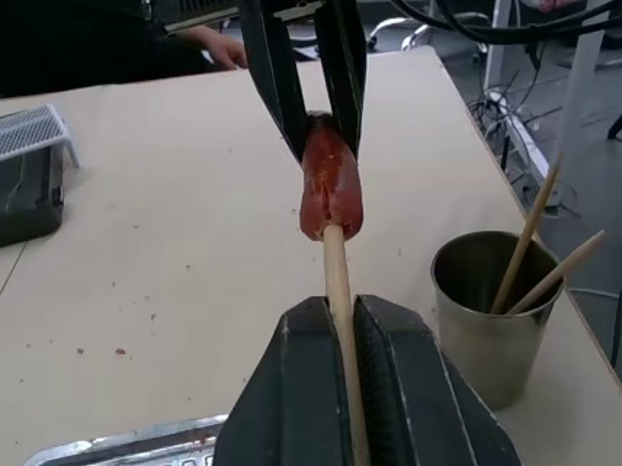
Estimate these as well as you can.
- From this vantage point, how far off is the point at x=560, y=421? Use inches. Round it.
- 12 inches
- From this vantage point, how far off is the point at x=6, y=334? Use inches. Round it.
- 16 inches
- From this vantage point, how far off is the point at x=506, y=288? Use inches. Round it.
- 12 inches
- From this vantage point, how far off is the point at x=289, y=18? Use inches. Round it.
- 8 inches
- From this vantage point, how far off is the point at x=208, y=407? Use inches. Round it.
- 13 inches
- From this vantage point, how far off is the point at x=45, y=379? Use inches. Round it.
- 14 inches
